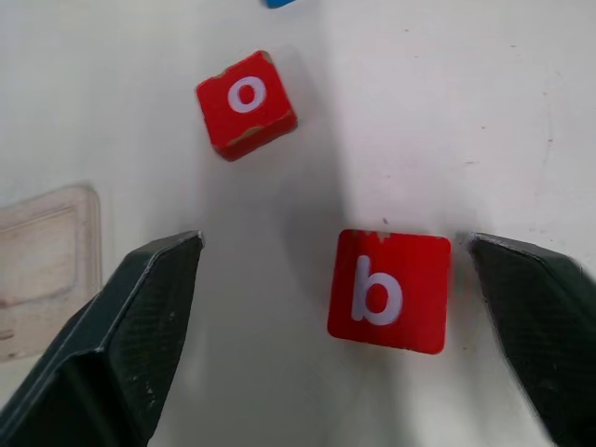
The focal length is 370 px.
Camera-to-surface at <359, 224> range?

It's about 4.7 in away.

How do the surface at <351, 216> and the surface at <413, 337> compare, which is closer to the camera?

Pretty sure it's the surface at <413, 337>.

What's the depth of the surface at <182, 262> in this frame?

Roughly 3.4 in.

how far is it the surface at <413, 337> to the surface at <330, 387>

Somewhere around 1.2 in.

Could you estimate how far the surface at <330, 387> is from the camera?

Approximately 4.2 in.

